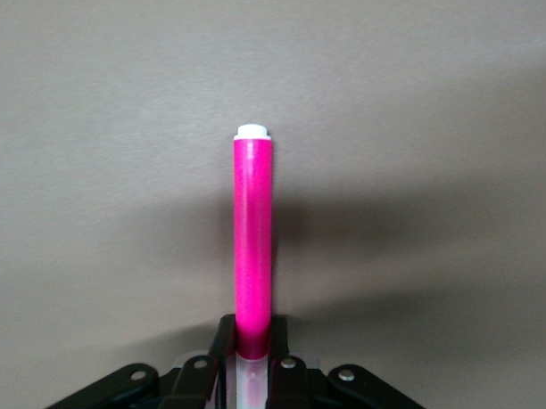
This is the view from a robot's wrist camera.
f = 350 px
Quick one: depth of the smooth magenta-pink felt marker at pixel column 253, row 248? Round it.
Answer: 14 cm.
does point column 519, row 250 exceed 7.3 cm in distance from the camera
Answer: Yep.
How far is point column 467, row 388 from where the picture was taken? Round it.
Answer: 15 cm.
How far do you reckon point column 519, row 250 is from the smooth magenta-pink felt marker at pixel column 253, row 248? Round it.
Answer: 11 cm.
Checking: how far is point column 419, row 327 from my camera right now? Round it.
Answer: 15 cm.
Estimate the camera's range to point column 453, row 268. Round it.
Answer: 15 cm.
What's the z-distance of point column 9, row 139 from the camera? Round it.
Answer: 14 cm.
